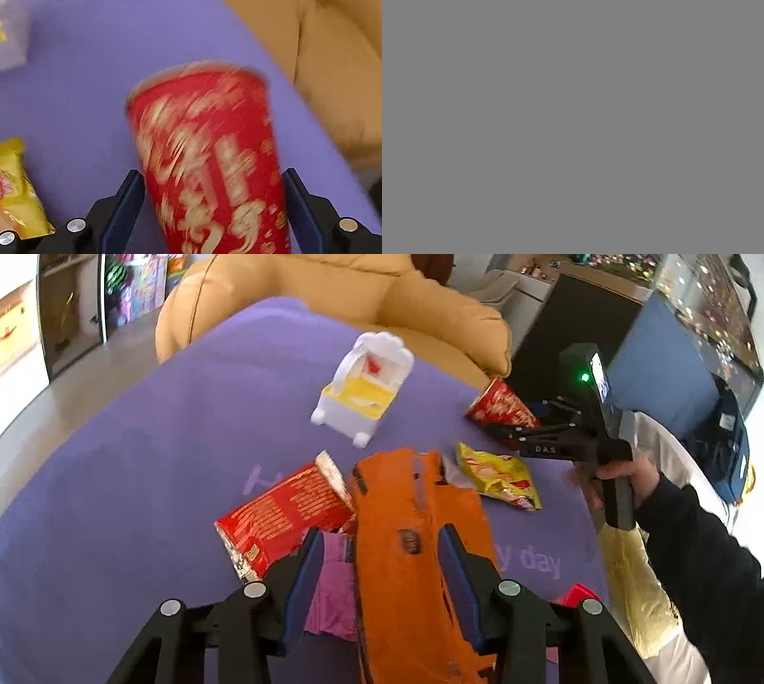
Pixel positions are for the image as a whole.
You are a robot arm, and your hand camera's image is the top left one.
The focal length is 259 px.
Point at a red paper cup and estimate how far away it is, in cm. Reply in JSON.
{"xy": [212, 172], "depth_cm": 8.5}
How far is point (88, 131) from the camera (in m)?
0.14
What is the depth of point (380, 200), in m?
0.62
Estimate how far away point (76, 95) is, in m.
0.15
